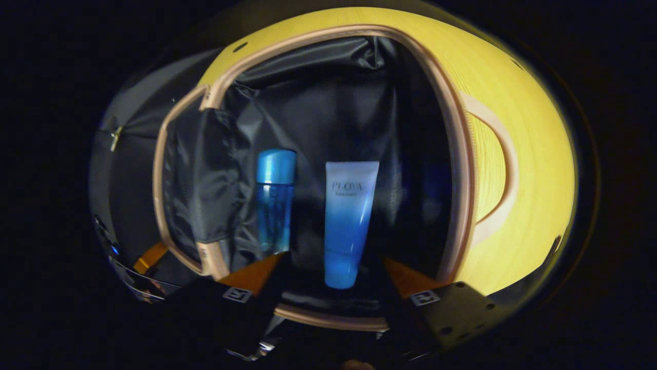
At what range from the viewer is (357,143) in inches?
5.86

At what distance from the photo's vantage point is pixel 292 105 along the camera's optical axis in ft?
0.543

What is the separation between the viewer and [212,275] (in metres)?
0.132

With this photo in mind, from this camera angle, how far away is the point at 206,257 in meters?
0.130

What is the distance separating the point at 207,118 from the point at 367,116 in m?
0.171

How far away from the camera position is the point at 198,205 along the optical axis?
12.2 cm

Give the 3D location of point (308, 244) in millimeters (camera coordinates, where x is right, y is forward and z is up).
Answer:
(-22, 163, -65)

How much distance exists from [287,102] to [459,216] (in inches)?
8.28

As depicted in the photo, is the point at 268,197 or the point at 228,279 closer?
the point at 228,279

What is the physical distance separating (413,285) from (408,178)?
0.318 feet

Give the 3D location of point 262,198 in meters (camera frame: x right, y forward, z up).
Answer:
(-0.063, 0.144, -0.009)

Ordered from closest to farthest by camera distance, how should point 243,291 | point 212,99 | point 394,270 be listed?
point 243,291
point 394,270
point 212,99

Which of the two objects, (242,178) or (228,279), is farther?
(242,178)

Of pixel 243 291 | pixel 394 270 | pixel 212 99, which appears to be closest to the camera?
pixel 243 291

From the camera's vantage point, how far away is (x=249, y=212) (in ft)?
0.575

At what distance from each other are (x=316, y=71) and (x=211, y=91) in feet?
0.435

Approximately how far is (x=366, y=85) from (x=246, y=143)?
6.07 inches

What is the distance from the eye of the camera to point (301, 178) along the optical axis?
16.4 cm

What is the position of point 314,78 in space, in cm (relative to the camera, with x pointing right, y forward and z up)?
(-1.9, 15.4, 15.1)

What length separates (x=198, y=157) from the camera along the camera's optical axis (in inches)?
4.79

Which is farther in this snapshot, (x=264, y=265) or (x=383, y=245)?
(x=383, y=245)

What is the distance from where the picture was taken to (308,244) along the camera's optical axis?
164 mm

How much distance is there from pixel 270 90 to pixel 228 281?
0.773 feet
